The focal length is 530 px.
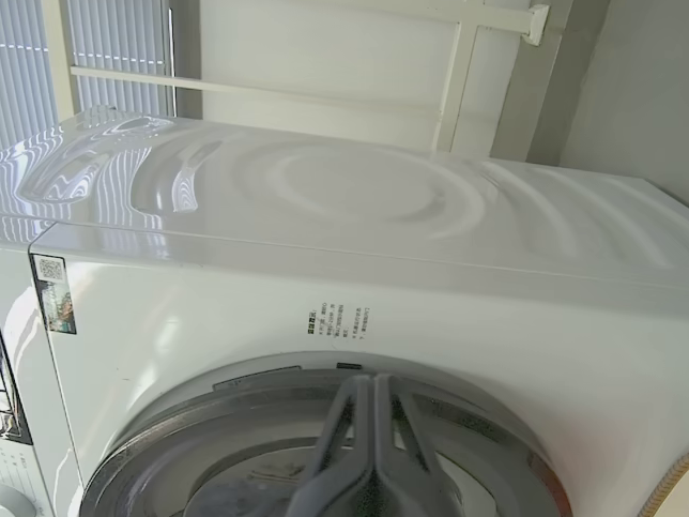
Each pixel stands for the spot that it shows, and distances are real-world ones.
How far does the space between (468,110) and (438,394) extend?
3.661ft

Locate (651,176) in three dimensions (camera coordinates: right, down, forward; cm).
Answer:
(53.9, -14.4, 94.6)

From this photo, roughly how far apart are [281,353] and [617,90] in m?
1.019

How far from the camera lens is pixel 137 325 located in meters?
0.428

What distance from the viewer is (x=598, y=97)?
1222 mm

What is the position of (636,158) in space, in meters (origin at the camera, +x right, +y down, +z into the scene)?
(0.540, -0.183, 1.002)

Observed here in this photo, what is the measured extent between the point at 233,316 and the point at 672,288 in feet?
1.281

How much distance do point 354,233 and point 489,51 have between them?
1010 millimetres

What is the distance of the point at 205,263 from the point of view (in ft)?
1.392

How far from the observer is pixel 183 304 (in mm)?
423

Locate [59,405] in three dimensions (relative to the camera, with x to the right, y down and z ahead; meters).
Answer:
(-0.256, 0.130, 0.457)

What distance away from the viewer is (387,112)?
139.5 cm

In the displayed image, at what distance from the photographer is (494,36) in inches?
52.37

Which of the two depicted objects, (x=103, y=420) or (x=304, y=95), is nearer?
(x=103, y=420)

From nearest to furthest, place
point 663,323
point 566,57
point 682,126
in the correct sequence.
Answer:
point 663,323
point 682,126
point 566,57

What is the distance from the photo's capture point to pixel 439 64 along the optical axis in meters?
1.356

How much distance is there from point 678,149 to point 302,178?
644 mm

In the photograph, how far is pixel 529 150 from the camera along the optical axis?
4.504ft

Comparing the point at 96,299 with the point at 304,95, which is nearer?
the point at 96,299

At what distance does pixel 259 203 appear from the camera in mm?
548

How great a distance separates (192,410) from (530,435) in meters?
0.284

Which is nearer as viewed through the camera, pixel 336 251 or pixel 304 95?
pixel 336 251

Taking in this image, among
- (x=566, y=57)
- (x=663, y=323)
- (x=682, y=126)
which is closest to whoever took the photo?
(x=663, y=323)
